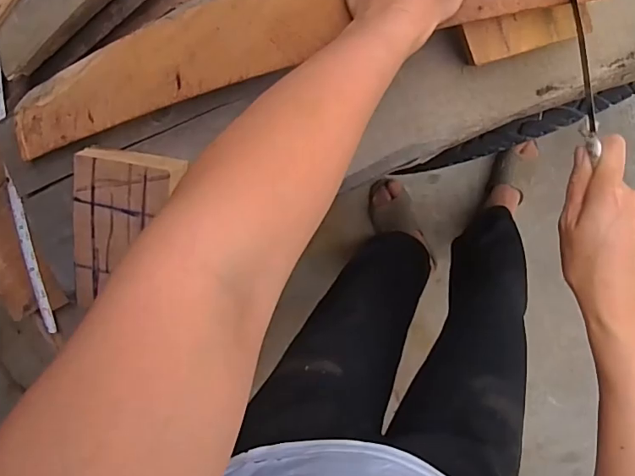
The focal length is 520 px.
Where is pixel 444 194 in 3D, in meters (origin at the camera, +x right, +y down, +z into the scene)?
(0.274, -0.094, 1.107)

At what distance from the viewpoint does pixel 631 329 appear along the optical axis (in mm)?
317

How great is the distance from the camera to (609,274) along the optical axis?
1.056ft

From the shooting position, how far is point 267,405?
0.531 metres

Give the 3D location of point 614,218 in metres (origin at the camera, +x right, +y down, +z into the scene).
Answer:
(0.204, -0.013, 0.318)

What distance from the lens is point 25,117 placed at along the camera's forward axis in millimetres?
460

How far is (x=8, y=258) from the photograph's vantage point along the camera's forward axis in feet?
1.896

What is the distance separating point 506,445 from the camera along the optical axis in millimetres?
521

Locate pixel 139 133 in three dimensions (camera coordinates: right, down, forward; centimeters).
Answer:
(-17.1, -9.7, 46.7)

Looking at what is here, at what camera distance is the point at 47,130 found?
1.496ft

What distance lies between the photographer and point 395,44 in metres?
0.289

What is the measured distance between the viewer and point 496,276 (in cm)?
72.6
